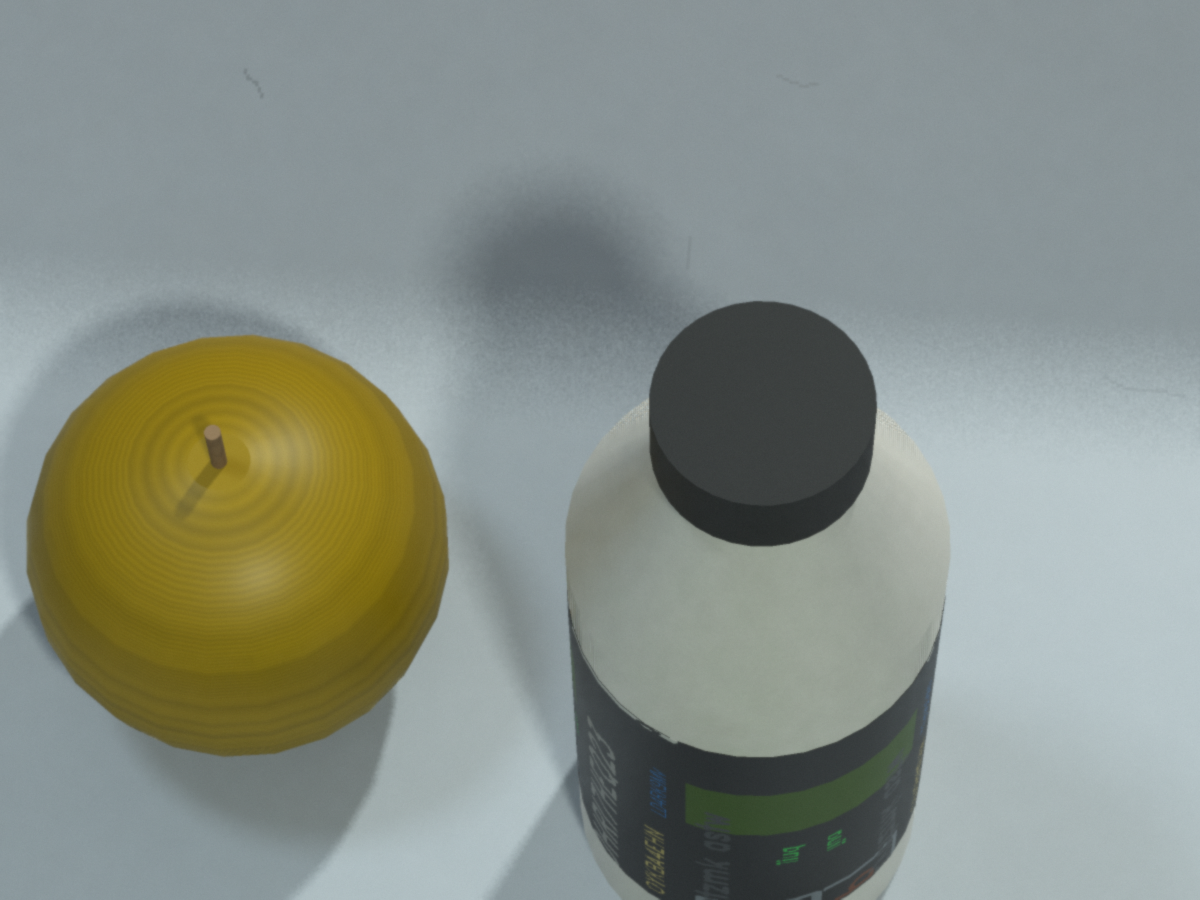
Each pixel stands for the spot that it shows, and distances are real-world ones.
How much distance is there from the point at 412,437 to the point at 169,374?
40 millimetres

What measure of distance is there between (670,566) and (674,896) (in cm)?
10.0

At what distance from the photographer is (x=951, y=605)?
0.696m

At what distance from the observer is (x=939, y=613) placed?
59.3 centimetres

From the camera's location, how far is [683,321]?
720 mm

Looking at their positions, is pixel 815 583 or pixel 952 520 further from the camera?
pixel 952 520

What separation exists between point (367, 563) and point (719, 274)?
0.355 ft

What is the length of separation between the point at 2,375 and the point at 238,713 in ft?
0.326

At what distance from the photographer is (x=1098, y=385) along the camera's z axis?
2.339 feet

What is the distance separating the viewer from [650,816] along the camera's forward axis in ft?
2.059

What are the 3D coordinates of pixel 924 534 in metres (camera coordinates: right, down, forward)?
(0.045, 0.012, 0.583)

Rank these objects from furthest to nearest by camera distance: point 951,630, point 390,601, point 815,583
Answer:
point 951,630 → point 390,601 → point 815,583

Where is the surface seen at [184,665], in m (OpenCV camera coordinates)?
(-0.063, 0.033, 0.642)

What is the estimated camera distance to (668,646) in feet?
1.891

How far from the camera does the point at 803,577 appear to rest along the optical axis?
1.855 feet

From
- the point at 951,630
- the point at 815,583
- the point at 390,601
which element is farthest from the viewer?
the point at 951,630

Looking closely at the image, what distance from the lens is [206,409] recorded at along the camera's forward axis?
64.6 cm

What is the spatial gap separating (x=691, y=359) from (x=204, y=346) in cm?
12.8

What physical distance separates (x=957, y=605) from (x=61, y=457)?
5.94 inches

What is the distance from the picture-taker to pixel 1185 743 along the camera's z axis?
68.4cm

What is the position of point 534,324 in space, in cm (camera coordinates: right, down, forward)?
(-1.1, -2.2, 72.0)

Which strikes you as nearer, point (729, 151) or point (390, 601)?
point (390, 601)

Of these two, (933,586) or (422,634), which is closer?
(933,586)
